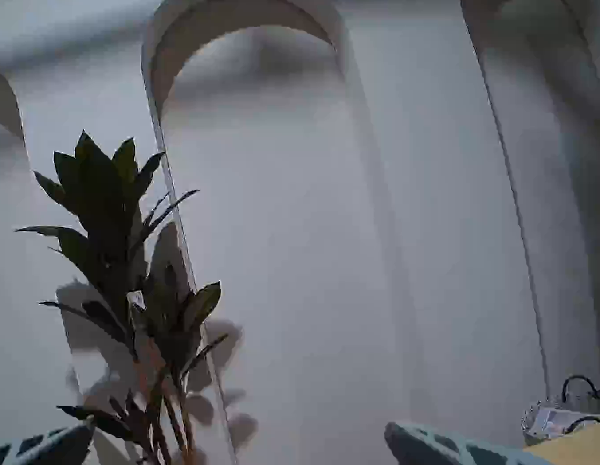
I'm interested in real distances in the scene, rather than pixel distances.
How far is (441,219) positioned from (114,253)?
1.199 meters

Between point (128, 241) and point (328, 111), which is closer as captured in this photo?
point (128, 241)

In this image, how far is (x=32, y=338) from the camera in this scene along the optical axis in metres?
1.574

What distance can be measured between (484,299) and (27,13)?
2.104 m

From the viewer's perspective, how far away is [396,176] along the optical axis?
66.92 inches

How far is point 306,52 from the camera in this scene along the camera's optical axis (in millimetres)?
1905

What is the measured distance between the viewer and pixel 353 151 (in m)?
1.878

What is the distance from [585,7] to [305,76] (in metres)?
1.457

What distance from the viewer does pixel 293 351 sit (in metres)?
1.759

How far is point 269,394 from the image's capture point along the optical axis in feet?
5.665

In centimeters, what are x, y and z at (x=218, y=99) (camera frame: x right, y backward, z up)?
(-33.1, -182.8, 55.8)

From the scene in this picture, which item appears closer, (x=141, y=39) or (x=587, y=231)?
(x=141, y=39)

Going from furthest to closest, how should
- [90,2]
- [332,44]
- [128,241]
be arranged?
1. [332,44]
2. [90,2]
3. [128,241]

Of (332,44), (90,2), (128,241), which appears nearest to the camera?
(128,241)

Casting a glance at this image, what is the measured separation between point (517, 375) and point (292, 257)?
40.45 inches

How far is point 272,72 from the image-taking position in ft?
6.146

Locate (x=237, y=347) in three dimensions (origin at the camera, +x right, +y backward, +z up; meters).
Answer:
(-0.248, -1.731, -0.466)

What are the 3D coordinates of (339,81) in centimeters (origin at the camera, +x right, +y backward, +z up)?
(16.8, -190.8, 63.7)

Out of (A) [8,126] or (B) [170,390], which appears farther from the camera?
(A) [8,126]

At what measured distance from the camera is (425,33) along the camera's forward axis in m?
1.782

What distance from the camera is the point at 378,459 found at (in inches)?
69.31

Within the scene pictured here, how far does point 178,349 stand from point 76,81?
1063 mm

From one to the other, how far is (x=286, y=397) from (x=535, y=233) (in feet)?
4.346
